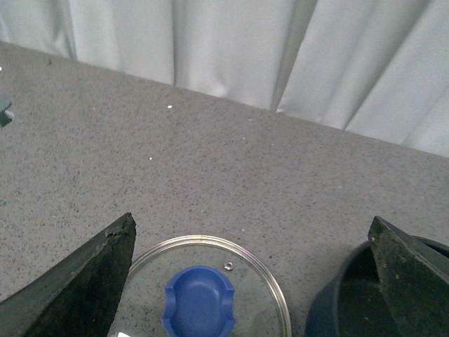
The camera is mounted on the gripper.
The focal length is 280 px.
the lid at column 259, row 310 lateral offset from jaws (centimeters; positive means right):
2.4
end effector to the lid at column 259, row 310 axial (centimeters):
8.4
vertical fingertip jog to the lid at column 259, row 310 in wrist frame (centimeters; positive means up):
-17.7
